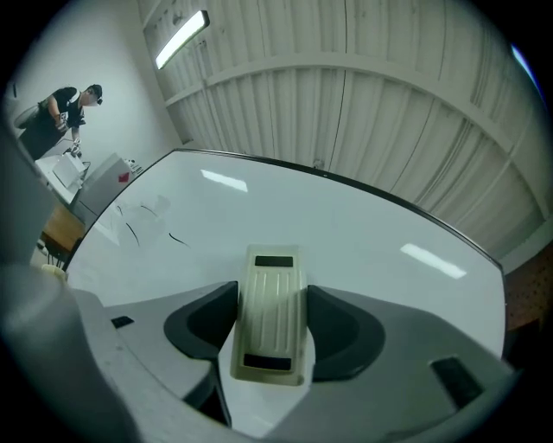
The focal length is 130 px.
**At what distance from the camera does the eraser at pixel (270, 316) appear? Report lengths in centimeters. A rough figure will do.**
About 8 cm

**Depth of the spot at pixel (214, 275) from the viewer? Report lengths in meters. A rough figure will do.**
About 0.12 m

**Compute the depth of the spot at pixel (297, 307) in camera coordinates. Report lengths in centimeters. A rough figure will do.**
About 8 cm

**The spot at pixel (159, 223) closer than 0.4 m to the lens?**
Yes

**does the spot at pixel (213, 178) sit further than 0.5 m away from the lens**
No

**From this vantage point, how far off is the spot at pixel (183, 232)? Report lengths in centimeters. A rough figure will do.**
About 16 cm

